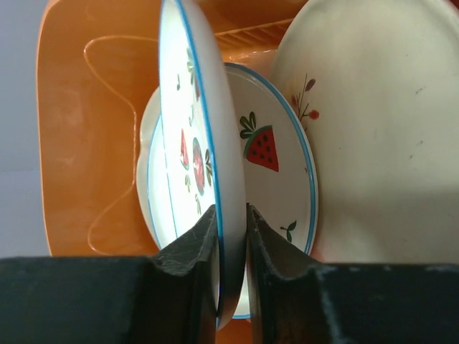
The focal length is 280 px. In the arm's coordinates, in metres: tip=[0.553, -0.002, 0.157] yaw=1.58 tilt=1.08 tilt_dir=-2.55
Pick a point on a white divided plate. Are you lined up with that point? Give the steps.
White divided plate: at (280, 170)
Where the gripper would land if lowered vertically: (291, 200)
Offset right in the image ≈ -0.009 m
Offset up in the image ≈ 0.020 m
Image right, in the arm's axes = (cos(yaw), sin(yaw)) = (cos(1.58), sin(1.58)) = (-0.009, 1.000)
Image up, in the arm's axes = (-sin(yaw), cos(yaw)) = (-1.000, -0.009)
Move = offset right × image right + offset up × image up = -0.009 × (-0.009, 1.000) + 0.020 × (-1.000, -0.009) = (-0.020, -0.009) m
New position = tip + move = (0.553, -0.002) + (-0.020, -0.009) = (0.533, -0.011) m
Length of the move = √((-0.020)² + (-0.009)²) = 0.022 m
Lined up (within 0.02 m)? 0.022 ≥ 0.02, so no
